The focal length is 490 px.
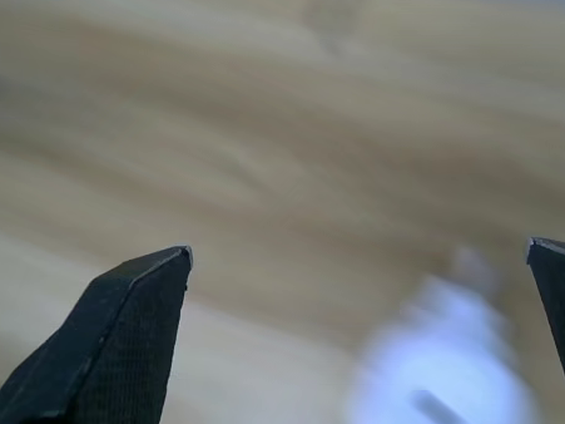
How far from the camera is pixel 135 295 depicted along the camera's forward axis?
7.6 cm

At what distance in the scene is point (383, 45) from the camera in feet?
0.804

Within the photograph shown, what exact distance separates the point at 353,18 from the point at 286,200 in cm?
10.3

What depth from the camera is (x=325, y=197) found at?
235mm

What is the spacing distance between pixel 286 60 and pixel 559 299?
0.657 ft

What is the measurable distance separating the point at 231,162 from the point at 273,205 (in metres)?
0.033

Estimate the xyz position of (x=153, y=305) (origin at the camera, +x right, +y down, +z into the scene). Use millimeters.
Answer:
(-21, 16, 83)

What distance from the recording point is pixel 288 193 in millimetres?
241

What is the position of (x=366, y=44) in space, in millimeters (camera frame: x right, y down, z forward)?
(43, -86, 248)

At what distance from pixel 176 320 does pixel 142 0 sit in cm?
24.8

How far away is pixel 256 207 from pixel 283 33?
0.314 ft

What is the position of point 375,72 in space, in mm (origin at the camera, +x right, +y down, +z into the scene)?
(47, -70, 243)

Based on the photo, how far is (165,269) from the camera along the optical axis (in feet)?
0.296

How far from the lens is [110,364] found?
6.6cm

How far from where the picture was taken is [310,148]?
0.243 metres

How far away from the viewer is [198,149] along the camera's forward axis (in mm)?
258

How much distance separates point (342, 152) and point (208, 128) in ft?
0.238

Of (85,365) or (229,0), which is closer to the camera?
(85,365)

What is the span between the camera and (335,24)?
0.836 feet
